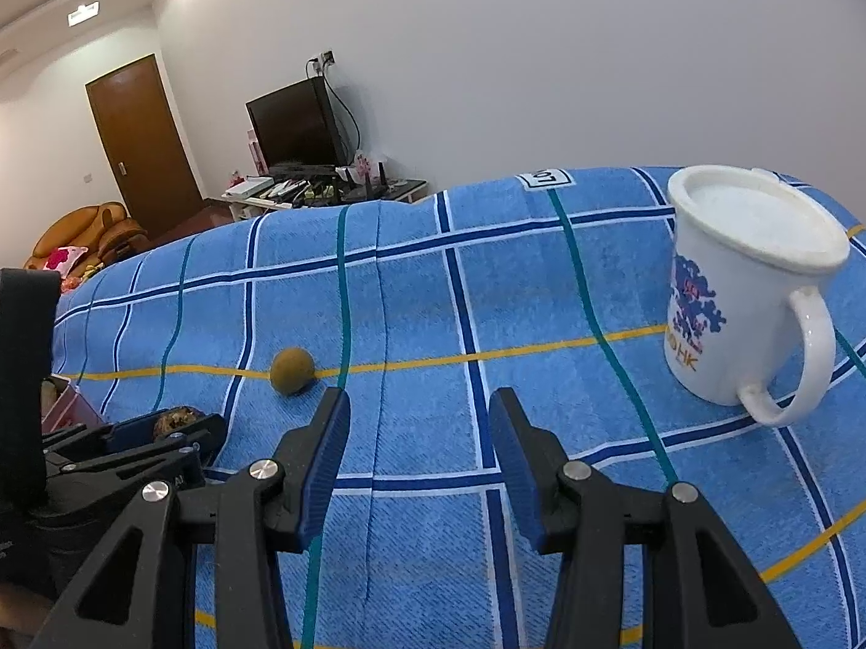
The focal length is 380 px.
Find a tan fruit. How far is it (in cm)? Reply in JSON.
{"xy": [292, 371], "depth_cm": 20.9}
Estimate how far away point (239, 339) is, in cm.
26.0
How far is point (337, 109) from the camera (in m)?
1.59
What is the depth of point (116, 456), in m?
0.12
